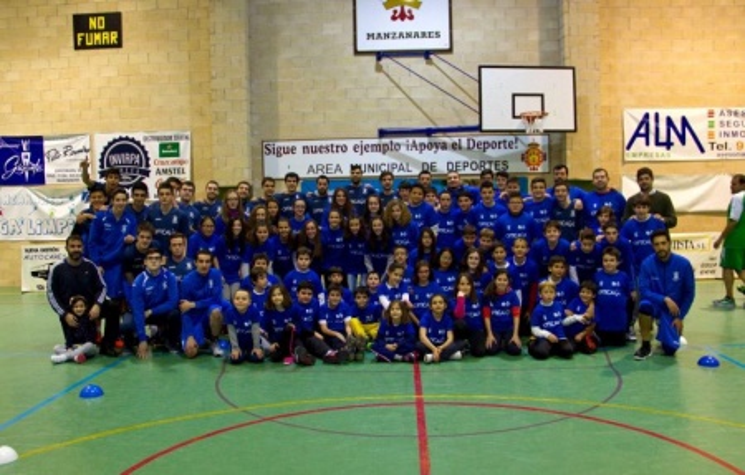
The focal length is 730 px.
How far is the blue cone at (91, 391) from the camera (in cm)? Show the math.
Opposite edges: (79, 393), (103, 391)
True size ~ 20.7 cm
Size in pixels = sqrt((103 - 79)**2 + (393 - 391)**2) = 24 px
Depth = focal length * true size / size in pixels = 730 * 20.7 / 24 = 629.6 cm
